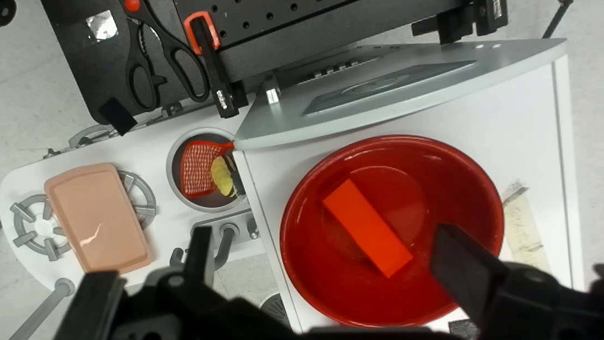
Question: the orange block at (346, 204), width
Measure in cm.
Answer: About 2.8 centimeters

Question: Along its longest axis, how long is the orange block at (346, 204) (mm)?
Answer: About 87 millimeters

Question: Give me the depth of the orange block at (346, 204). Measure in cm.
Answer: About 32.7 centimeters

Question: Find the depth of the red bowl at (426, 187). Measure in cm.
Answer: About 33.1 centimeters

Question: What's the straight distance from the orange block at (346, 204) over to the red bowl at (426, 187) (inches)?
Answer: About 2.7 inches

